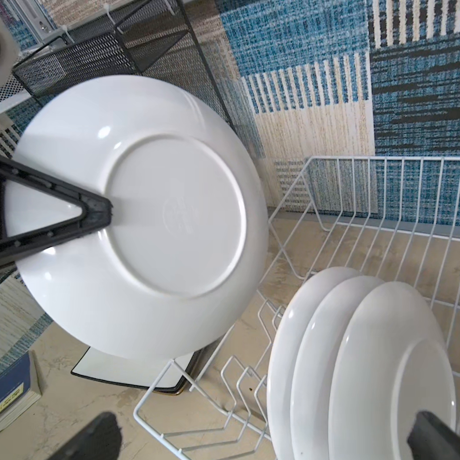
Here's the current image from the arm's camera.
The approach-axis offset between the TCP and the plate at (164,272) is 12 centimeters.
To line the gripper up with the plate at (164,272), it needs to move 7 centimeters left.
